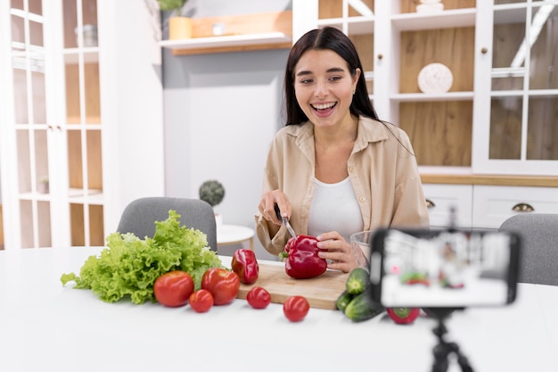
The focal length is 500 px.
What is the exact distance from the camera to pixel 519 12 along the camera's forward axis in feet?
8.29

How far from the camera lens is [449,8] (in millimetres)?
2828

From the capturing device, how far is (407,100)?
9.58ft

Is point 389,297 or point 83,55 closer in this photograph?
point 389,297

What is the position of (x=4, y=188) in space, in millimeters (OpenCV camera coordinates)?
(-1897, 18, 3467)

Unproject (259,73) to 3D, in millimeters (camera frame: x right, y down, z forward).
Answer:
(-123, -721, 3229)

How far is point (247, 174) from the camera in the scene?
3338 mm

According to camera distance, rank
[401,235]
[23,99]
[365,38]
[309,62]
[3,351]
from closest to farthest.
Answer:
1. [401,235]
2. [3,351]
3. [309,62]
4. [365,38]
5. [23,99]

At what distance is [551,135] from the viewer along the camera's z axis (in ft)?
8.37

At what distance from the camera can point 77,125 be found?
319 cm

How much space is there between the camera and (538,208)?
2.46 meters

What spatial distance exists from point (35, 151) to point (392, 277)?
333cm

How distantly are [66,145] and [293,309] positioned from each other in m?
2.70

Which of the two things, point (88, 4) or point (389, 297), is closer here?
point (389, 297)

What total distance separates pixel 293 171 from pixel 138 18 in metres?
1.92

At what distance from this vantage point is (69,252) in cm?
163

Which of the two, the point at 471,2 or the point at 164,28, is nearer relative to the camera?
the point at 471,2

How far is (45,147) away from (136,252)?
2.53 m

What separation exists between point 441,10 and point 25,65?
2.62 m

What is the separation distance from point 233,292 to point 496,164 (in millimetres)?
1973

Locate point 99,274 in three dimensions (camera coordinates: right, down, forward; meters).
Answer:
(-0.41, 0.20, 1.14)

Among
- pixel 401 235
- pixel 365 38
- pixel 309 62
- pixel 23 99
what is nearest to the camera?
pixel 401 235

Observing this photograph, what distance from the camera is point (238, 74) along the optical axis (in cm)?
329
